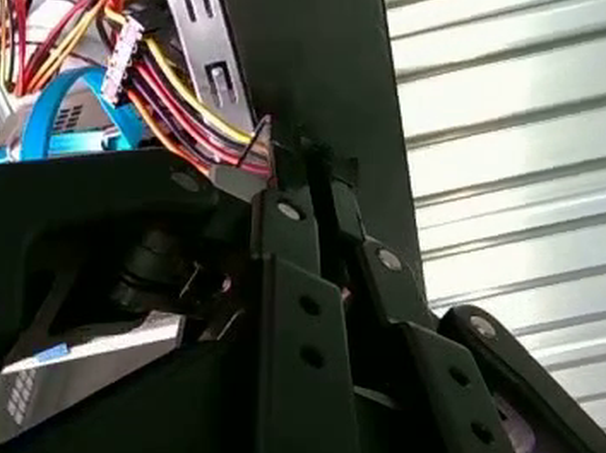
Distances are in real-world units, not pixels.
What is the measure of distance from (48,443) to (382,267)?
0.250 ft

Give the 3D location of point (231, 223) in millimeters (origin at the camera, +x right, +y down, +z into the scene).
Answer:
(-12, -1, 116)

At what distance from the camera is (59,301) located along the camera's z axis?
97mm

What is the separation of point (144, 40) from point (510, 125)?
0.885ft

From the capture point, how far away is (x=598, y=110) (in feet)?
1.26

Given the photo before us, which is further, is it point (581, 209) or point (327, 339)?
point (581, 209)

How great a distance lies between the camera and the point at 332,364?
8.6cm

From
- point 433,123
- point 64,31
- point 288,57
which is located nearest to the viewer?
point 288,57

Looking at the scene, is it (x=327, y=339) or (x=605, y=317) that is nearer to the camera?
(x=327, y=339)

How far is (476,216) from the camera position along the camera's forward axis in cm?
41.4

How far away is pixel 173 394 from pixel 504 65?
32.7 centimetres

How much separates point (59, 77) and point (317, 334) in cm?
13.5

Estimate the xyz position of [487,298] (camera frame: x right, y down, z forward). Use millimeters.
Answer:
(118, 46, 449)

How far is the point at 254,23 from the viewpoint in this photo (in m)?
0.16

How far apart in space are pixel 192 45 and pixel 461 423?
0.373 feet

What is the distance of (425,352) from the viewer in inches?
3.86

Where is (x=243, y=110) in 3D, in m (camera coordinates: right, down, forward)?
(-0.015, -0.030, 0.172)

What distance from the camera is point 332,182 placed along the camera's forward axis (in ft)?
0.49

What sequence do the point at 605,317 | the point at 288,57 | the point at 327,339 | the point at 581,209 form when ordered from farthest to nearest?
the point at 605,317 → the point at 581,209 → the point at 288,57 → the point at 327,339

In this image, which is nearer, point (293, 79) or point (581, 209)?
point (293, 79)

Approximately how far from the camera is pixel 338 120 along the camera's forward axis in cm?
17.4

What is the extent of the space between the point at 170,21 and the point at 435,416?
0.12 meters

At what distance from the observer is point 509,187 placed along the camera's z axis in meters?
0.41
